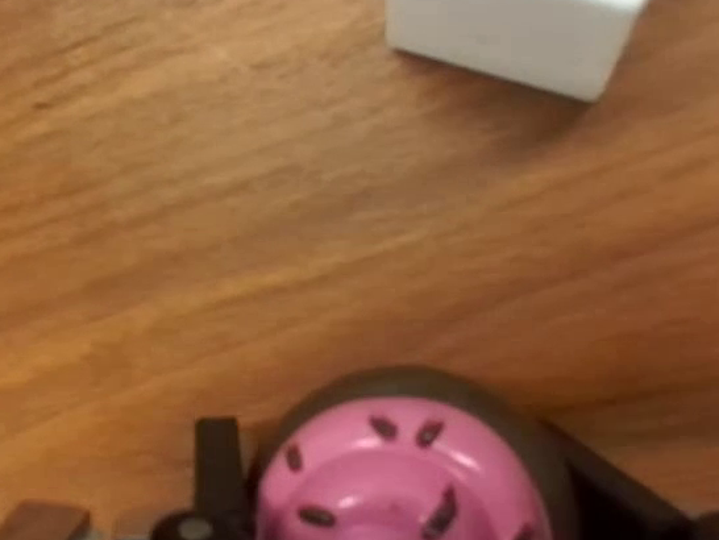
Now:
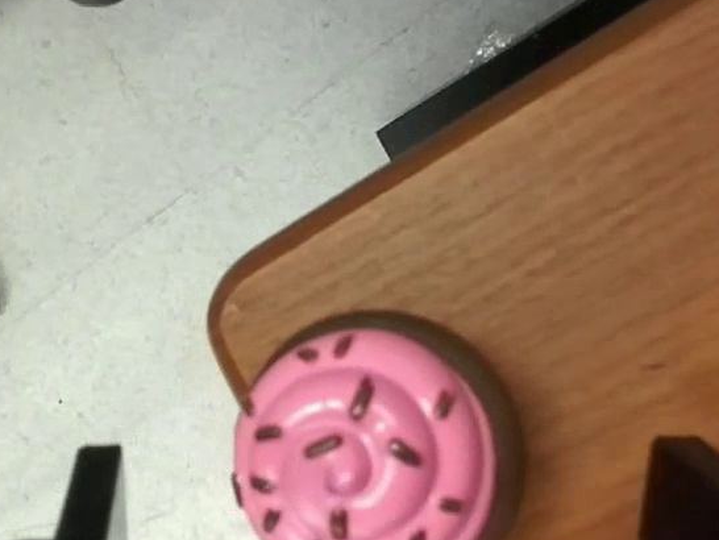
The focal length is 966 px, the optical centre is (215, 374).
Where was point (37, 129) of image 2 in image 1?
out of view
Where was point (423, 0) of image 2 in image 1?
out of view
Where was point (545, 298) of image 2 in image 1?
out of view
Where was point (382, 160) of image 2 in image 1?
out of view
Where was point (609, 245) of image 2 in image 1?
out of view
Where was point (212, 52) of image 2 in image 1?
out of view
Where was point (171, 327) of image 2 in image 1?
out of view
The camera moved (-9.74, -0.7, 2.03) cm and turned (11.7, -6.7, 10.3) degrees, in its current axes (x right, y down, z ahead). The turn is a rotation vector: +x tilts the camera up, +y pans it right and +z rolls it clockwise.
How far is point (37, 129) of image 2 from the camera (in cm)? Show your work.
Match in image 1: out of view, so can't triangulate
Estimated depth ≈ 103.8 cm
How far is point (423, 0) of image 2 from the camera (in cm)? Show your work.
Match in image 1: out of view, so can't triangulate
Estimated depth ≈ 87.8 cm
